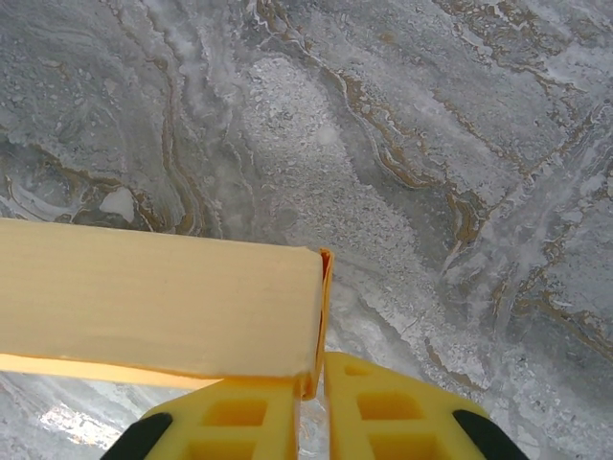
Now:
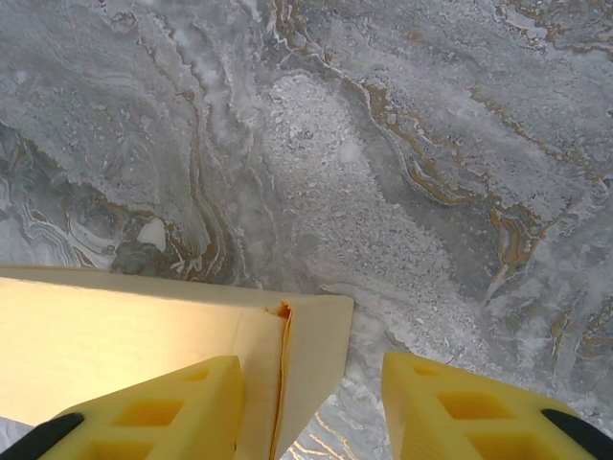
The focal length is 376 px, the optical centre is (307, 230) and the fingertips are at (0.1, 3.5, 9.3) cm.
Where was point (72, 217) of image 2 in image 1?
[14, 181]
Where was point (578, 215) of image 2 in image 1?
[513, 201]
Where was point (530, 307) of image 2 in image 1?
[477, 275]
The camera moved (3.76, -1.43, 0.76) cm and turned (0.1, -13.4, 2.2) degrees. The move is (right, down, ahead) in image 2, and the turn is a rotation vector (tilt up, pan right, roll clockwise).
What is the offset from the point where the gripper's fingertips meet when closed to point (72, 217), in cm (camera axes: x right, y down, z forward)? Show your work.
Match in image 1: (14, 181)
Lens distortion: small
Without the rotation = (14, 181) rotated by (-0.1, 13.4, -2.2) degrees = (134, 196)
Shift in x = 134 - 72 = 62 px
Pixels from centre = 134 - 307 = -173 px
Depth = (focal length × move right - pixels from centre × move ahead) / shift = (376 × 3.76 - (-173) × 0.76) / 62 = (1413.76 - (-131.48)) / 62 = 1545.24 / 62 = 24.9 cm
Right of the camera ≈ -15.8 cm
Down from the camera ≈ -0.9 cm
Offset = (right, down, depth) - fingertips = (-15.8, -0.9, 24.9) - (0.1, 3.5, 9.3) = (-15.9, -4.4, 15.6) cm
Between the fingers? no
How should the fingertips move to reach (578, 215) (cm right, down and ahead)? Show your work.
Match in image 1: (513, 201)
Lens distortion: small
Without the rotation = (513, 201) rotated by (-0.1, 13.4, -2.2) degrees = (645, 185)
Shift in x = 645 - 578 = 67 px
Pixels from centre = 645 - 307 = 338 px
Depth = (focal length × move right - pixels from centre × move ahead) / shift = (376 × 3.76 - 338 × 0.76) / 67 = (1413.76 - 256.88) / 67 = 1156.88 / 67 = 17.3 cm
Right of the camera ≈ 12.7 cm
Down from the camera ≈ -0.7 cm
Offset = (right, down, depth) - fingertips = (12.7, -0.7, 17.3) - (0.1, 3.5, 9.3) = (12.6, -4.2, 8.0) cm
Between the fingers? no
